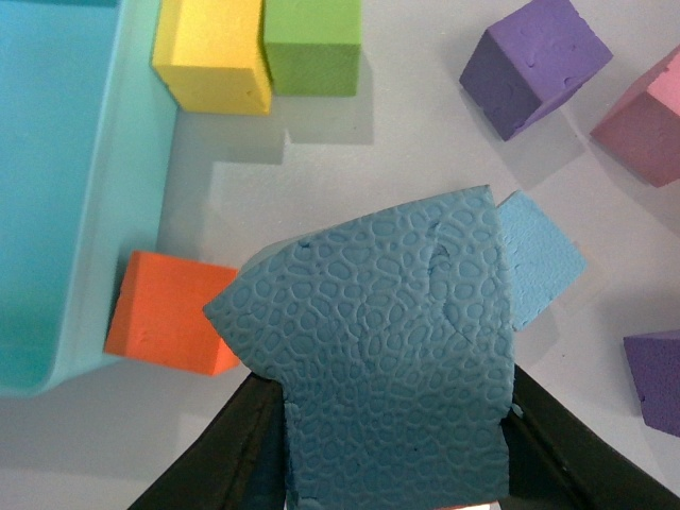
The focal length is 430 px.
Operator: Determine whether the spot at 70,328 is positioned farther from the camera than the spot at 219,436. Write 1 for yes and 0 for no.
Robot: 1
Operator: Could you estimate how far the spot at 207,463 is from the camera?
Robot: 2.4 inches.
Operator: Estimate depth: the blue block near 383,340.
Robot: 3.2 inches.
